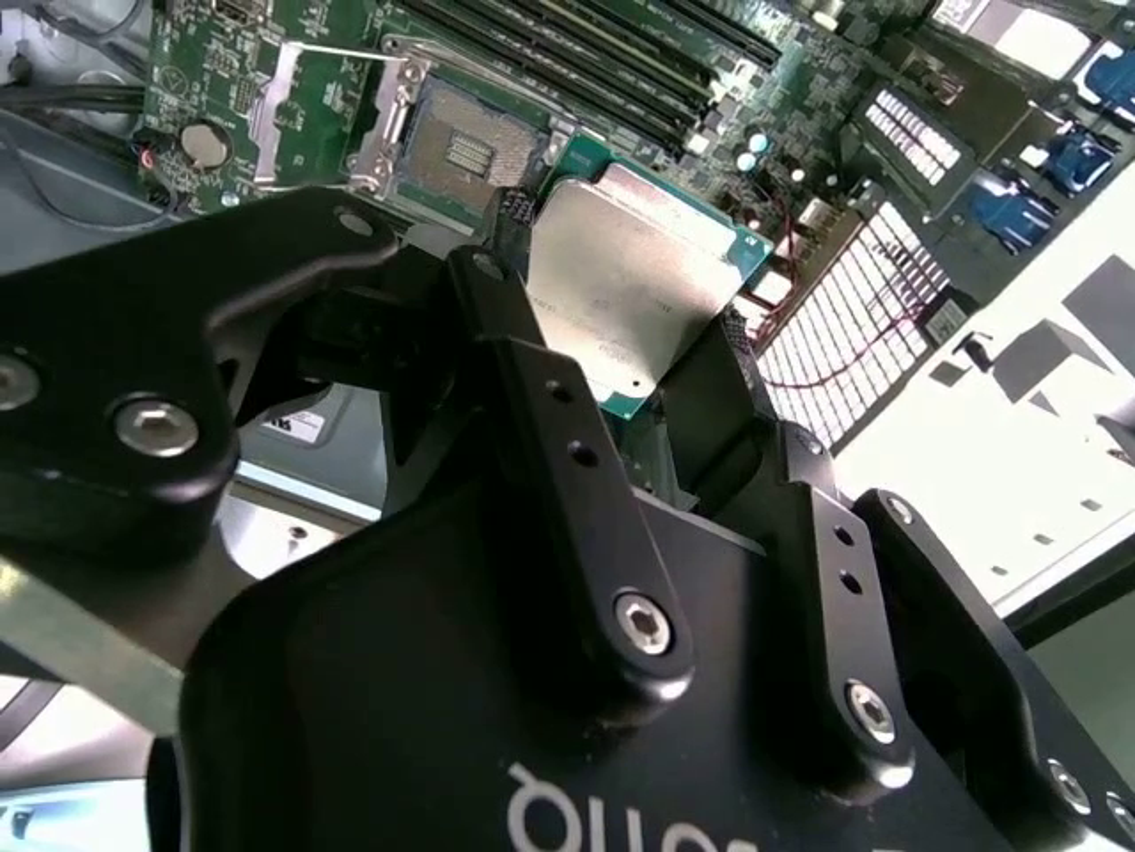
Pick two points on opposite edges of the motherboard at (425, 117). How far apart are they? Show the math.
Actual size ≈ 31.8 cm
Endpoints: (146, 117), (846, 117)
Size in pixels = 846 - 146 = 700 px
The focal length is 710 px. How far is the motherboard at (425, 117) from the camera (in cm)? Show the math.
Distance = focal length · actual size / size in pixels = 710 · 31.8 / 700 = 32.3 cm
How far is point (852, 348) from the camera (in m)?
0.269
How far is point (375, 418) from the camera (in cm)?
31.0
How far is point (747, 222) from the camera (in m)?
0.330
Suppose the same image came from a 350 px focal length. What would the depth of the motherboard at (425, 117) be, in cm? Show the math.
Distance = focal length · actual size / size in pixels = 350 · 31.8 / 700 = 15.9 cm
